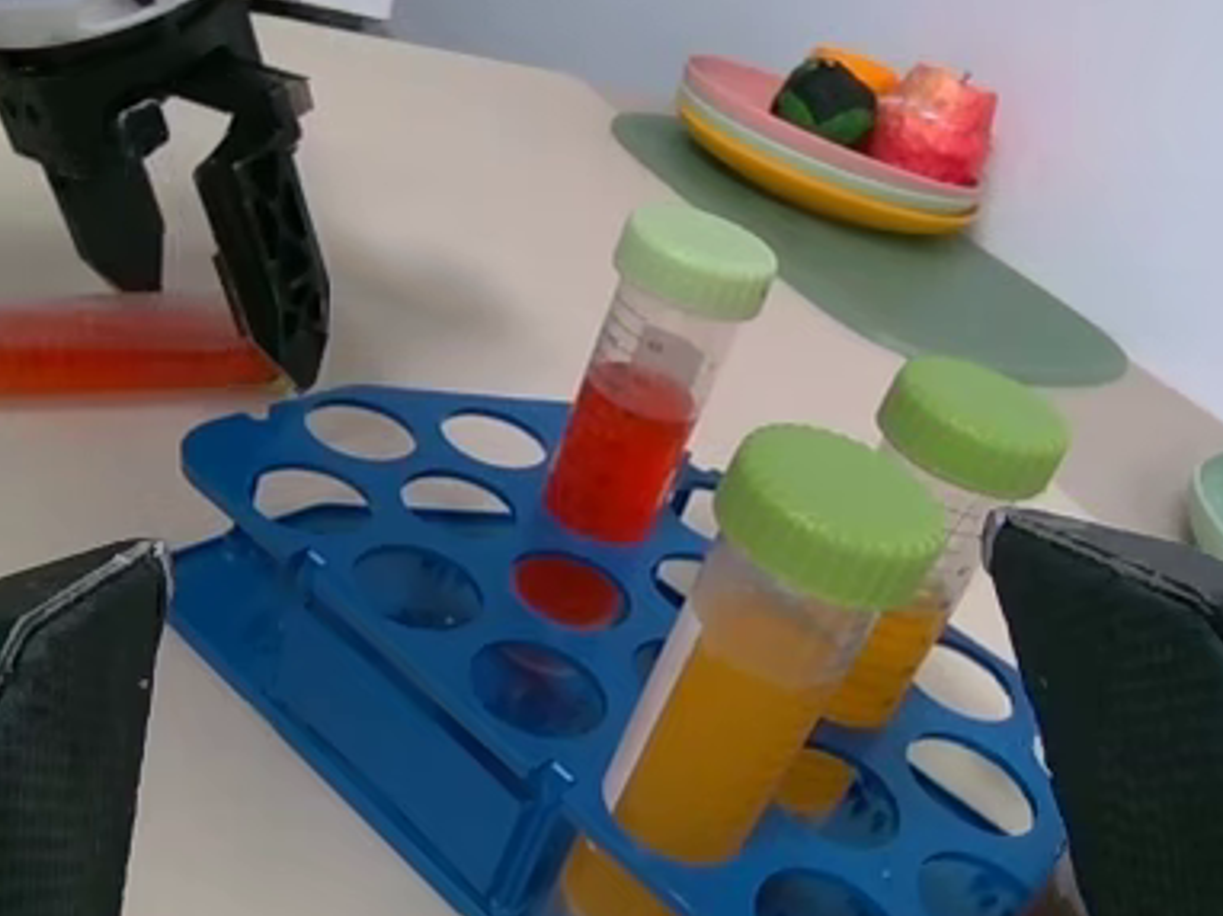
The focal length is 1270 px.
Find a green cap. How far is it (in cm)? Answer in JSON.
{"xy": [837, 520], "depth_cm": 18.7}
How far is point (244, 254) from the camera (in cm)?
33.6
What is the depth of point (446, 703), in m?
0.242
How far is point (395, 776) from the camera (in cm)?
26.1
